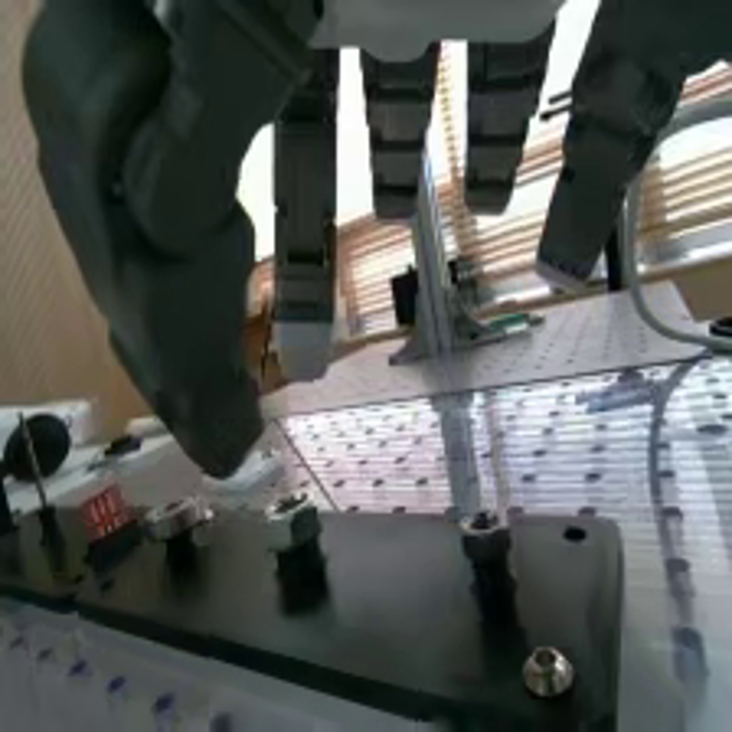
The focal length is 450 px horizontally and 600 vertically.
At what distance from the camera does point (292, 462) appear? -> roughly 0.292 m
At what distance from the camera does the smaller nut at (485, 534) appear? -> roughly 0.112 m
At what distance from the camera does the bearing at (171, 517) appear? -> roughly 0.181 m
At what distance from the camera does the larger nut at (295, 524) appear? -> roughly 0.144 m
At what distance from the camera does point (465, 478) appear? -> roughly 0.201 m
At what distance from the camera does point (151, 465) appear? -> roughly 0.406 m
